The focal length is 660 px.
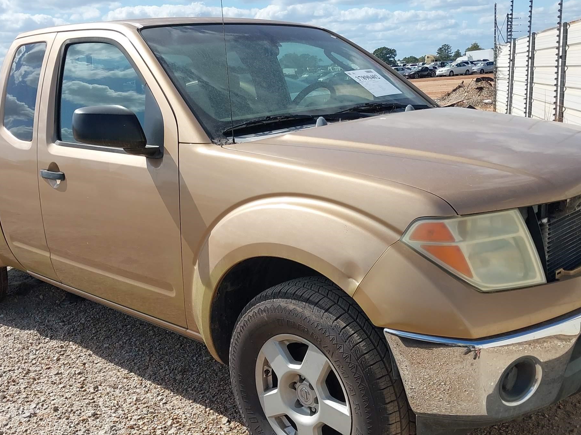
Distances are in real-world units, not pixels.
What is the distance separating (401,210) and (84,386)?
7.70 ft

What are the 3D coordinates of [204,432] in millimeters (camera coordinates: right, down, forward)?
(-407, 1017, 3072)

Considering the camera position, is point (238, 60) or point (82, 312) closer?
point (238, 60)

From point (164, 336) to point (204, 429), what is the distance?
3.91 ft

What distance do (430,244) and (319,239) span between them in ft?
1.30

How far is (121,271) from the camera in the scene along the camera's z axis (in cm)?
322

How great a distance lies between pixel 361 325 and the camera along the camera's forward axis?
2.20 meters

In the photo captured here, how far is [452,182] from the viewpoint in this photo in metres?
2.14

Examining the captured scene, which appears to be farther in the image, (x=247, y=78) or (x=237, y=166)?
(x=247, y=78)

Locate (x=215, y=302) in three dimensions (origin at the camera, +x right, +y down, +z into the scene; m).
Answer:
(-0.32, 0.36, 2.79)

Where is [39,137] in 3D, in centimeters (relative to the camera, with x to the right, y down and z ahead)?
(-137, -43, 362)

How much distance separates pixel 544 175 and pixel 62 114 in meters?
2.51

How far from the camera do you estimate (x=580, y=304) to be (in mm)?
2159

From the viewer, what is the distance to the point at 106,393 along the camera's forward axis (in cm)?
352

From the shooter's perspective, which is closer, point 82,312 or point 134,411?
point 134,411

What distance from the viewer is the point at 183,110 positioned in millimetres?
2864

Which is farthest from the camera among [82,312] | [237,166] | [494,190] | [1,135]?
[82,312]

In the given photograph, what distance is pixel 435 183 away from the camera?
2.13 m

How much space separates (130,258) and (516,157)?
1788mm

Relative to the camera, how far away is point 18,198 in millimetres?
3792

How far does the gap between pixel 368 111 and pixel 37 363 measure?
2.48 m

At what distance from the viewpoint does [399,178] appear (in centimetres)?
218

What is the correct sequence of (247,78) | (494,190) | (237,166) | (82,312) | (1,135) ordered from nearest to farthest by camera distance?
(494,190) < (237,166) < (247,78) < (1,135) < (82,312)
